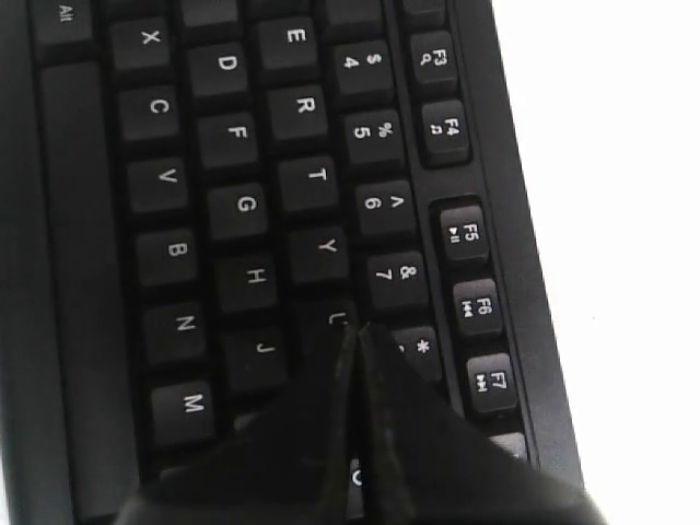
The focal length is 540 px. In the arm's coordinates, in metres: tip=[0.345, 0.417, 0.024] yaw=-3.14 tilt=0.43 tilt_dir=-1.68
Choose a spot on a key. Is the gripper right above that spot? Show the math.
Key: at (166, 254)
Going straight down, the gripper lands at: (352, 381)
Gap right in the image ≈ -0.047 m
Gap up in the image ≈ 0.030 m
Image right, in the arm's axes = (cos(yaw), sin(yaw)) = (cos(-3.14), sin(-3.14)) = (-1.000, -0.002)
Image up, in the arm's axes = (-sin(yaw), cos(yaw)) = (0.002, -1.000)
Move = gap right × image right + gap up × image up = -0.047 × (-1.000, -0.002) + 0.030 × (0.002, -1.000) = (0.047, -0.030) m
Target = tip + move = (0.345, 0.417) + (0.047, -0.030) = (0.392, 0.387) m
Distance to move = √(0.047² + (-0.030)²) = 0.056 m
Lined up (within 0.02 m)? 0.056 ≥ 0.02, so no
